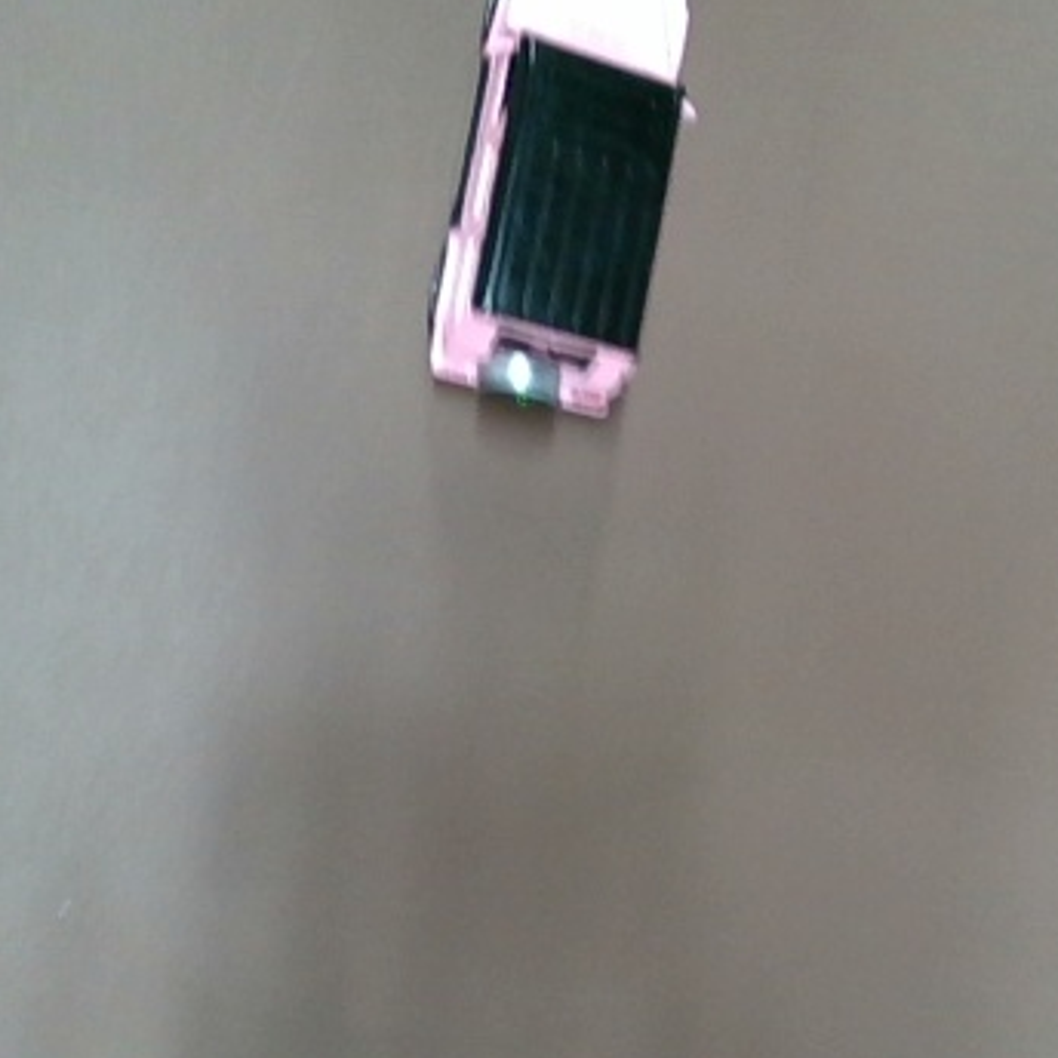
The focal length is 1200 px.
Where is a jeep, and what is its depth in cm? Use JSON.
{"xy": [567, 182], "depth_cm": 28.3}
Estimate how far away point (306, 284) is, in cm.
31.3
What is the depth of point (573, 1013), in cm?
34.1
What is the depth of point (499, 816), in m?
0.333
